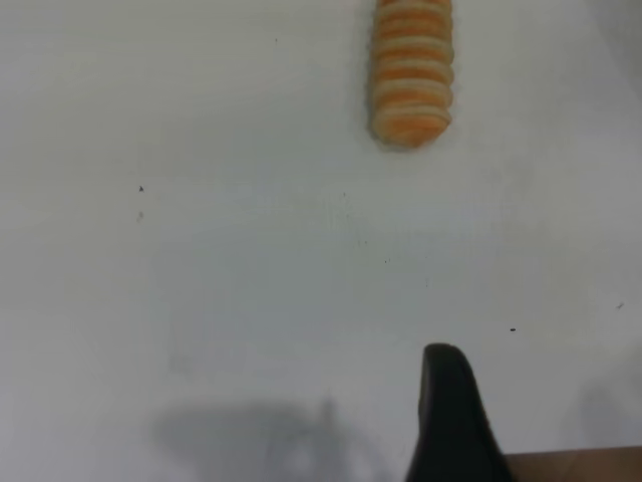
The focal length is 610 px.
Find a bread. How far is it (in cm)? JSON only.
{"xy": [412, 70], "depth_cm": 46.5}
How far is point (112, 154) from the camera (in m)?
0.469
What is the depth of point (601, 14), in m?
0.536
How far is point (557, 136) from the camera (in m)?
0.506
